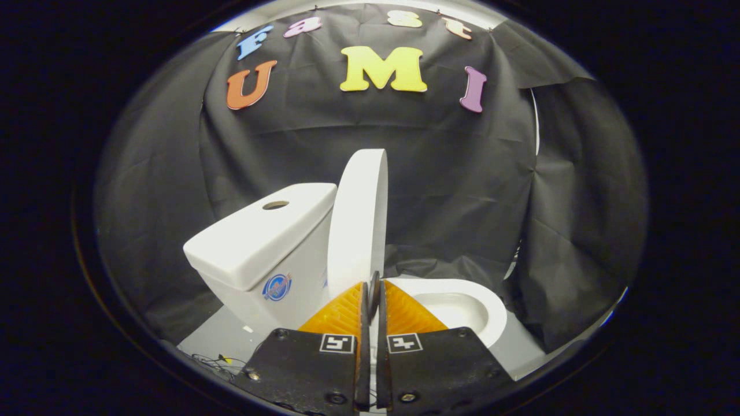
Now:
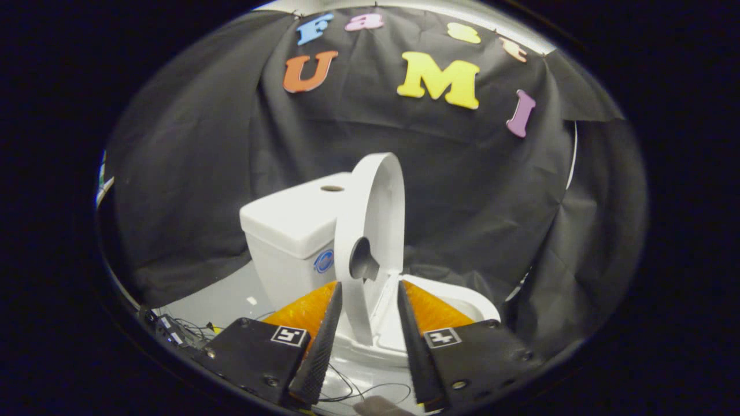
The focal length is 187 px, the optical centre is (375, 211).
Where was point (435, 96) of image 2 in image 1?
[380, 86]
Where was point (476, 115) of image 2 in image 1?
[427, 98]
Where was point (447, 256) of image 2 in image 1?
[431, 246]
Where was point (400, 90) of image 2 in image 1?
[343, 86]
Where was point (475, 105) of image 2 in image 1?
[423, 88]
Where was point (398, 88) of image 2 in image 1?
[341, 84]
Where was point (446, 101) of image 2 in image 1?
[393, 89]
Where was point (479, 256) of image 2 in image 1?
[463, 240]
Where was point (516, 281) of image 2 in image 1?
[510, 257]
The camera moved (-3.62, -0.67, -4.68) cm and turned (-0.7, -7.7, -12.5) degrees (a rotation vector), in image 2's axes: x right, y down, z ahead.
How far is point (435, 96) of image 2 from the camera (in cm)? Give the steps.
In image 1: (380, 86)
Lens distortion: too large to triangulate
Depth by eye ≈ 69.9 cm
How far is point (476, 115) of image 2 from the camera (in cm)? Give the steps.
In image 1: (427, 98)
Lens distortion: too large to triangulate
Depth by eye ≈ 70.2 cm
